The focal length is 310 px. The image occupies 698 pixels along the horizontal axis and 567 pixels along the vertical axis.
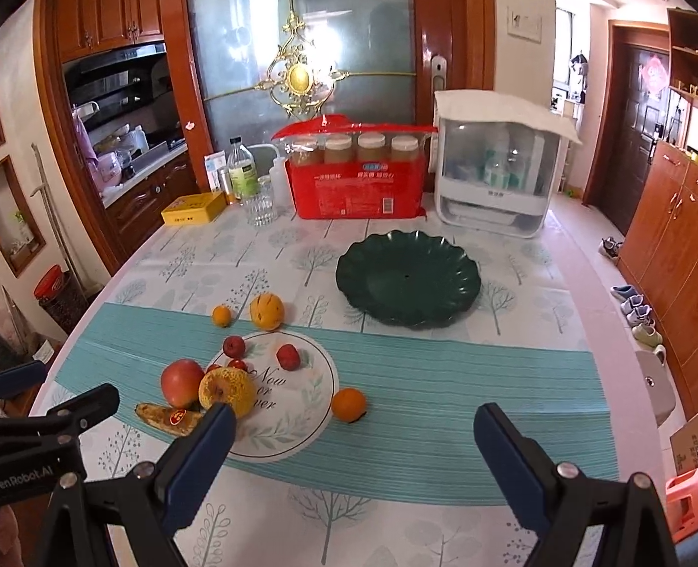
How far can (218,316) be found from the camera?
0.448 meters

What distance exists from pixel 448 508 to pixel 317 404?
198 millimetres

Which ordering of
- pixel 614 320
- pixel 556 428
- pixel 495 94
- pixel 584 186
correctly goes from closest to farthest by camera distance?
1. pixel 556 428
2. pixel 614 320
3. pixel 495 94
4. pixel 584 186

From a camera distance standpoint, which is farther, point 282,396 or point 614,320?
point 614,320

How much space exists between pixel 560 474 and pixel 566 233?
764mm

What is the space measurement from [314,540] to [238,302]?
1.271 ft

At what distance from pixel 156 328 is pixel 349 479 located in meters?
0.418

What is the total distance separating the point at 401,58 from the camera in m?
0.592

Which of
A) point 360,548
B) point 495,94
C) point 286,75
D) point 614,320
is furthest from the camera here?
point 286,75

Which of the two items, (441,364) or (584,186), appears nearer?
(441,364)

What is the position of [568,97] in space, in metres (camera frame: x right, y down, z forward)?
(2.071, -1.886, 1.972)

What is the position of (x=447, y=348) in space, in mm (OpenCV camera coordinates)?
(136, 87, 401)

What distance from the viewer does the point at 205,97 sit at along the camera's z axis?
2.322 ft

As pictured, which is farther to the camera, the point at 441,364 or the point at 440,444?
the point at 441,364

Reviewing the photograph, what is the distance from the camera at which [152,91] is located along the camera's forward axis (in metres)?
1.730

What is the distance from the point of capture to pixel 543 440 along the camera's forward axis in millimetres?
279

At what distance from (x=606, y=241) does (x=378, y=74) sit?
6.970ft

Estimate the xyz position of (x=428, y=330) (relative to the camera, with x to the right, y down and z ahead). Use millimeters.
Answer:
(115, 67, 427)

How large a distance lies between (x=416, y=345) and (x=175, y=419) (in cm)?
33.3

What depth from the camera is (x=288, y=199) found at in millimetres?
750

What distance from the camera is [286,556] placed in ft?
0.690

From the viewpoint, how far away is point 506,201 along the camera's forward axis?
0.541 metres

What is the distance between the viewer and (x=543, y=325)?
413mm
